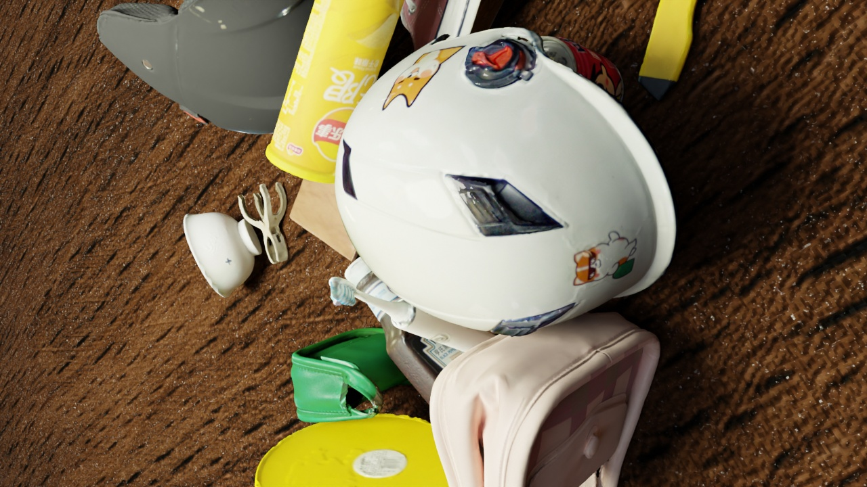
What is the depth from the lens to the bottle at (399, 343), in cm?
60.9
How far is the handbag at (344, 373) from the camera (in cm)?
63.3
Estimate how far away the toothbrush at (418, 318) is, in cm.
52.8
